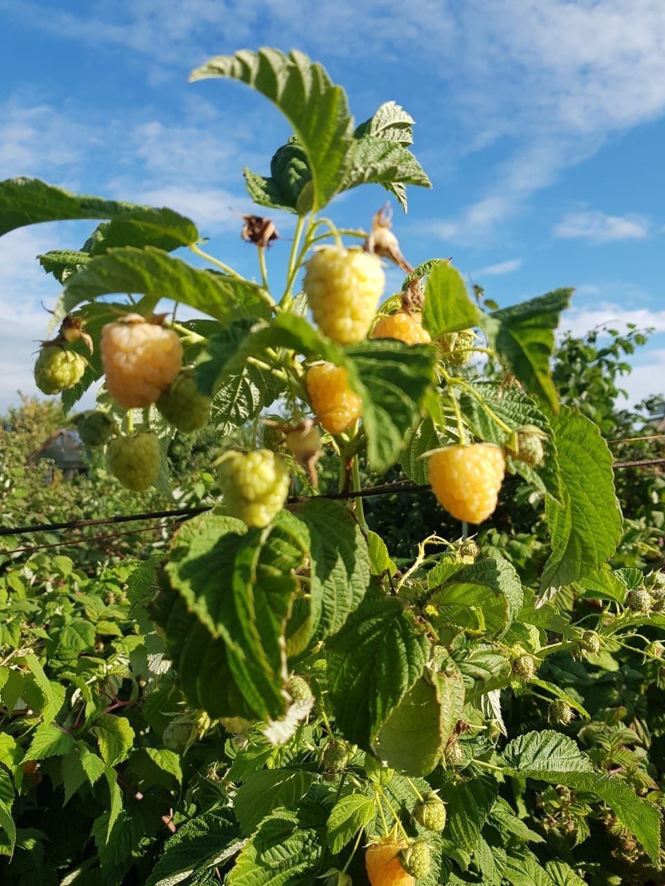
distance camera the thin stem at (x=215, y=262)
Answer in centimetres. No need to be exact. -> Maybe 28 cm.
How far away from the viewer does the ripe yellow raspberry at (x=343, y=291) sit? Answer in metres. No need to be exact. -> Its depth is about 0.24 m.
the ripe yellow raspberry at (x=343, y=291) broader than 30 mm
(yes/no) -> no
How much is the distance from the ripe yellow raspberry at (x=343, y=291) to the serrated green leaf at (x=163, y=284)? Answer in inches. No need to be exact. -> Looks like 2 in.
